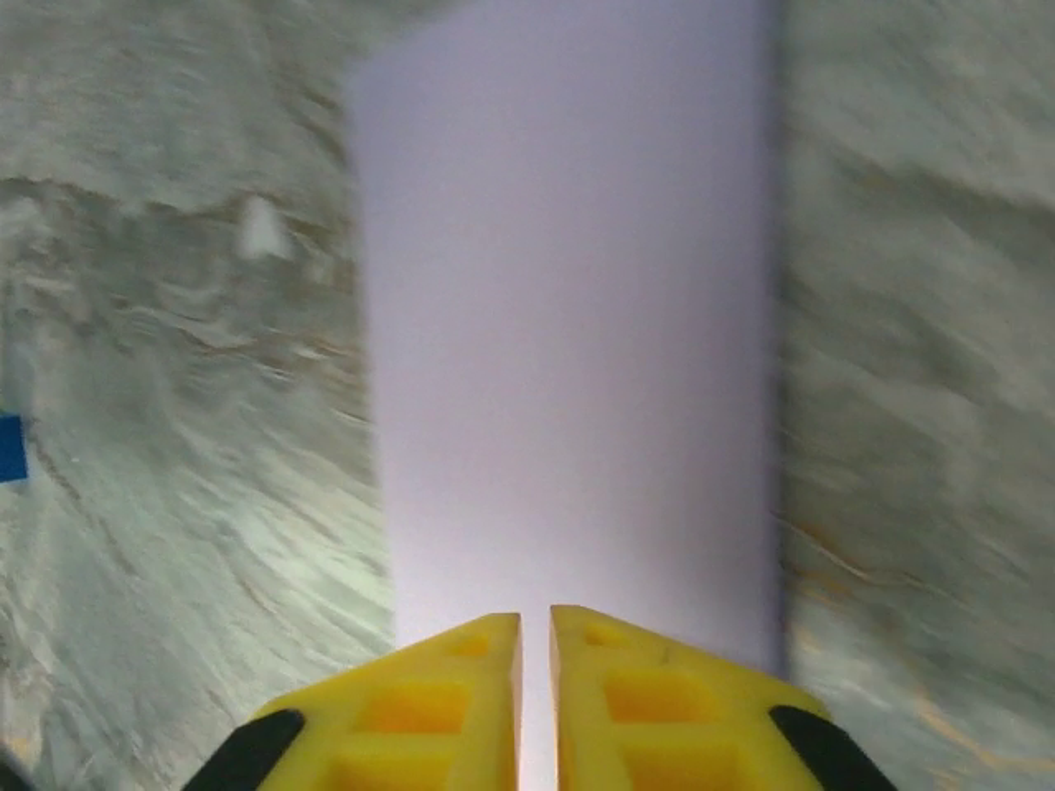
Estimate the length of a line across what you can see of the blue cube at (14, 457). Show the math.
Actual span: about 3.2 cm
Opposite edges: (14, 416), (14, 480)
Span in pixels = 480 - 416 = 64 px
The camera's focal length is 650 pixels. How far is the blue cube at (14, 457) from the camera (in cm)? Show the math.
Depth = focal length * actual span / span in pixels = 650 * 3.2 / 64 = 32.5 cm
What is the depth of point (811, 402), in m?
0.10
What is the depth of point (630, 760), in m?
0.06
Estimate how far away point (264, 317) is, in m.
0.18
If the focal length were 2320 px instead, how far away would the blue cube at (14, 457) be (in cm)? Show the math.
Depth = focal length * actual span / span in pixels = 2320 * 3.2 / 64 = 116.0 cm
